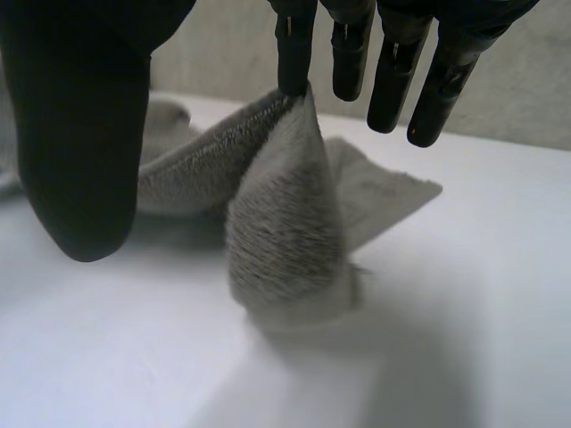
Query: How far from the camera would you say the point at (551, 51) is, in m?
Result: Approximately 0.519 m
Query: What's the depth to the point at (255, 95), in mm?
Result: Approximately 815 mm
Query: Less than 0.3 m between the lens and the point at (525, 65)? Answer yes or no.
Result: No
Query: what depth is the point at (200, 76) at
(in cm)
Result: Approximately 87.7 cm
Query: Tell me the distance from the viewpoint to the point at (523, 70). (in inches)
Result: Approximately 21.4 in
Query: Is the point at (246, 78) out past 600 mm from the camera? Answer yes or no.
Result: Yes
